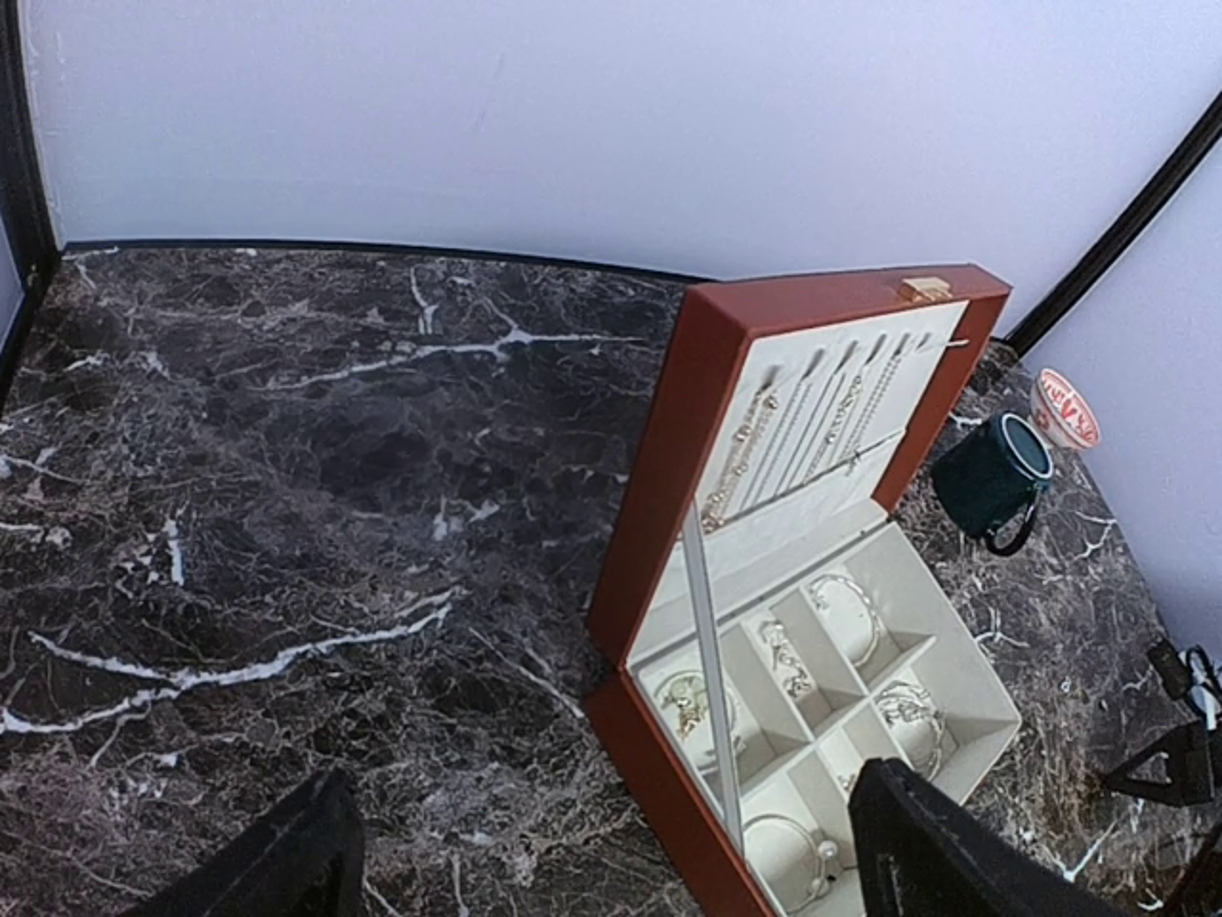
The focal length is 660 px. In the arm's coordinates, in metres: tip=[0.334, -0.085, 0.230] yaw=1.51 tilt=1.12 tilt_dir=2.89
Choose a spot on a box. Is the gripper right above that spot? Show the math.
Box: at (766, 587)
Going straight down, the gripper lands at: (435, 862)
Offset right in the picture ~ 0.151 m
Offset up in the picture ~ 0.139 m
Picture right, in the arm's axes = (cos(yaw), sin(yaw)) = (cos(1.51), sin(1.51)) = (0.061, 0.998)
Picture up, in the arm's axes = (-sin(yaw), cos(yaw)) = (-0.998, 0.061)
Move = offset right * picture right + offset up * picture up = 0.151 * (0.061, 0.998) + 0.139 * (-0.998, 0.061) = (-0.130, 0.159) m
Target = tip + move = (0.334, -0.085) + (-0.130, 0.159) = (0.204, 0.074) m
Length of the move = sqrt((-0.130)**2 + 0.159**2) = 0.205 m
Lined up (within 0.02 m)? 0.205 >= 0.02, so no
